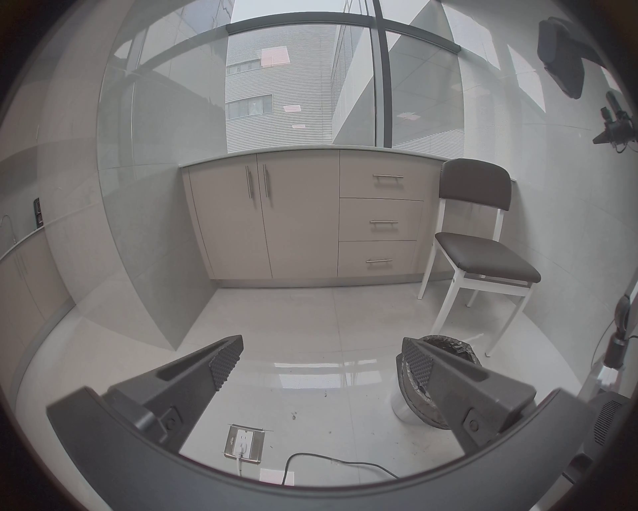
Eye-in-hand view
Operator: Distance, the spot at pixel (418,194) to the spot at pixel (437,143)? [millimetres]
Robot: 816mm
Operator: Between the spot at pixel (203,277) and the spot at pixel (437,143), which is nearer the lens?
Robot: the spot at pixel (203,277)
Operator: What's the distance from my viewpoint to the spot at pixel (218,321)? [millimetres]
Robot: 801mm
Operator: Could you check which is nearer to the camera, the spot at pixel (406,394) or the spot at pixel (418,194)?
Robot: the spot at pixel (406,394)
